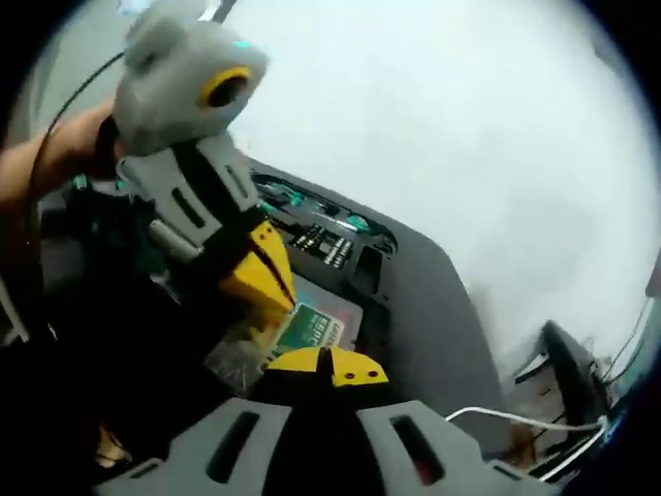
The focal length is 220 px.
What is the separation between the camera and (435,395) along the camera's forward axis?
0.469ft

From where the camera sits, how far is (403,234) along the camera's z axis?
510 millimetres

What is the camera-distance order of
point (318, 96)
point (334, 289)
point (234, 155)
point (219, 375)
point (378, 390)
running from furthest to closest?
point (318, 96) > point (334, 289) > point (234, 155) > point (219, 375) > point (378, 390)

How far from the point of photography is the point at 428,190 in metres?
0.580

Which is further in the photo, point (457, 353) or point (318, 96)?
point (318, 96)

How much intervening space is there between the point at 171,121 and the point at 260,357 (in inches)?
5.07

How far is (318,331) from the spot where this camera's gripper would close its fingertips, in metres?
0.021

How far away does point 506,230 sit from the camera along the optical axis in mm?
524

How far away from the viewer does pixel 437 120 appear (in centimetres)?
49.2

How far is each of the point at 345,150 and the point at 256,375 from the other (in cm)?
64.0

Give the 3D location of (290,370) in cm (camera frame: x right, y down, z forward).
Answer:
(-1.5, 5.1, 7.9)

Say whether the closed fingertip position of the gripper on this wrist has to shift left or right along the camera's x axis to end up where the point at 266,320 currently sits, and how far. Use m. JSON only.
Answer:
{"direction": "left", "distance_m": 0.051}

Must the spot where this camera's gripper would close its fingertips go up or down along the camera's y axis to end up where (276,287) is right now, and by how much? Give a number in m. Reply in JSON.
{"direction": "up", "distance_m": 0.031}

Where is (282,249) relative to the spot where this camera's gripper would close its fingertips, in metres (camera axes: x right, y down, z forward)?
(-0.041, -0.054, 0.014)

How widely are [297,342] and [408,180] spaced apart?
0.587 metres

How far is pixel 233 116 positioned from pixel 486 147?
26.26 inches

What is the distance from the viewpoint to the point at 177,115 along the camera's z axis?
0.218ft

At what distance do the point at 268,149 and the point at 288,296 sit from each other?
691 mm

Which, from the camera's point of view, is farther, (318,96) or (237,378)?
(318,96)

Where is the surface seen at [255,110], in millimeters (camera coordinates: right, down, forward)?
(-263, -496, 647)

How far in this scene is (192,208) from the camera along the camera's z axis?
0.316 ft

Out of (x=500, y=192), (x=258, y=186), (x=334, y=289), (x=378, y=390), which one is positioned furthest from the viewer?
(x=500, y=192)

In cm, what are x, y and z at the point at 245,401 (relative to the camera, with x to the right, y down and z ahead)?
(-2.7, 5.0, 5.4)

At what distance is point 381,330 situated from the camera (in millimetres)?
154

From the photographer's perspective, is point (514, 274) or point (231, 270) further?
point (514, 274)

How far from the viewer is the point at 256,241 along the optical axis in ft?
0.414

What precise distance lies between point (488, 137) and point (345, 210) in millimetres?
504
